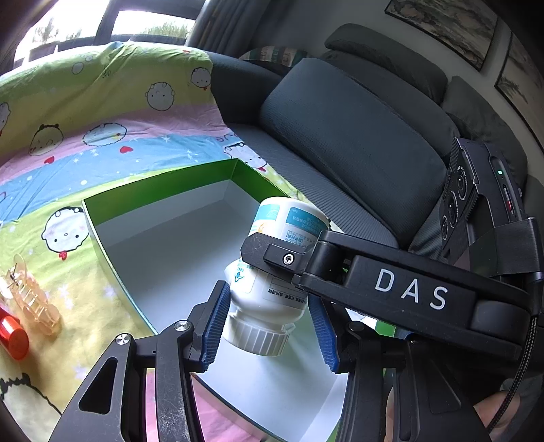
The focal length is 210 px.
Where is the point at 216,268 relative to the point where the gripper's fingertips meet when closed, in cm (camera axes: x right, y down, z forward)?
(-5.8, 0.4, 9.1)

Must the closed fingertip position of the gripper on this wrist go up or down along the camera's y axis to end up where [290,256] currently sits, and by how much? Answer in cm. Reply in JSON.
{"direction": "up", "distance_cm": 2.4}

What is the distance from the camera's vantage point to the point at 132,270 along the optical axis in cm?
17.3

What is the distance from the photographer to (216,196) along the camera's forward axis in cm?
28.5

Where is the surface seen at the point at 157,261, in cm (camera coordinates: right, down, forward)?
(-11.7, 3.0, 19.3)

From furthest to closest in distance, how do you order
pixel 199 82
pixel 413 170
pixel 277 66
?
pixel 277 66, pixel 413 170, pixel 199 82

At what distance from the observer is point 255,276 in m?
0.11

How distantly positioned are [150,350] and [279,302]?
0.07 metres

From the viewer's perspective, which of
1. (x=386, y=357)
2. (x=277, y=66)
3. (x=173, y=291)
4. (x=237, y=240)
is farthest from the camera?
(x=277, y=66)

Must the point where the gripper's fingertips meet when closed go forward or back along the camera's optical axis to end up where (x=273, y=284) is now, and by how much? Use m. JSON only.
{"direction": "back", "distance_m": 0.019}

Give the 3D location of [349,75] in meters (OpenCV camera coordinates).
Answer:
(0.279, -0.555, 0.549)

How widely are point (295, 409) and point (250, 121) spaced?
0.76 meters

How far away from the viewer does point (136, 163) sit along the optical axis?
0.913 ft

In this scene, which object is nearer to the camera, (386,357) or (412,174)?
(386,357)

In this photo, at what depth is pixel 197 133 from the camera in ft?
1.40

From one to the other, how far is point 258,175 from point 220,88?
45.7cm

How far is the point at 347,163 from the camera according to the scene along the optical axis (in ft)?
1.88

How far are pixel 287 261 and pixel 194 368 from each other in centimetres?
6.1

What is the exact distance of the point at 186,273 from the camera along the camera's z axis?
0.20m

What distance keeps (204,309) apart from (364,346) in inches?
2.80

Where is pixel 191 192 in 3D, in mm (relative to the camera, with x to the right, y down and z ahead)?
(-94, -48, 238)

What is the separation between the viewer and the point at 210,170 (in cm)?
24.0

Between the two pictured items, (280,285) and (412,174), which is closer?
(280,285)

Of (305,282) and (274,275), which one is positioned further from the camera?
(274,275)

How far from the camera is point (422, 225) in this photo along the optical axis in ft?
1.81

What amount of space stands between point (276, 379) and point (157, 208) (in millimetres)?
212

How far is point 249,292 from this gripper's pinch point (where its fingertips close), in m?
0.02
